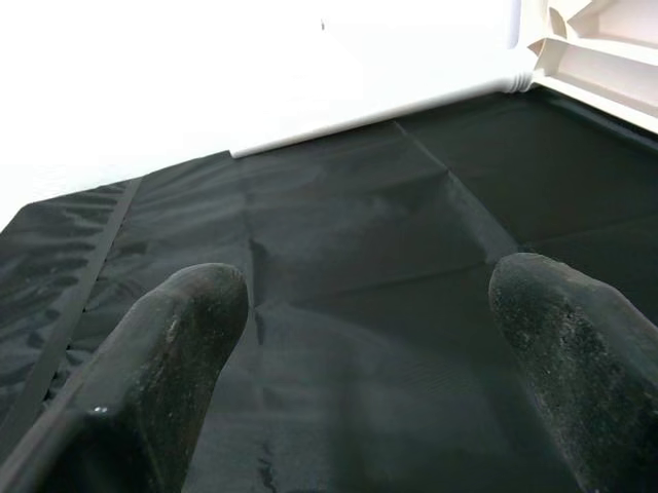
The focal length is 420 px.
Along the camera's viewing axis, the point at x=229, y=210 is 0.43 m out.
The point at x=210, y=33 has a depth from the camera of 0.48 m.
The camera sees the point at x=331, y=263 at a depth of 0.32 m.
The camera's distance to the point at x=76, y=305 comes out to 0.34 m.
